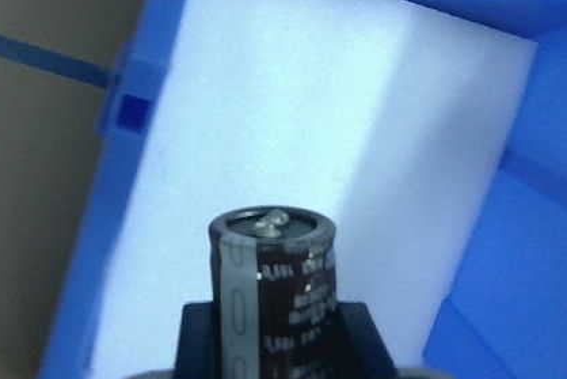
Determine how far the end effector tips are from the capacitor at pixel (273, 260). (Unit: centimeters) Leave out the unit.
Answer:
3.2
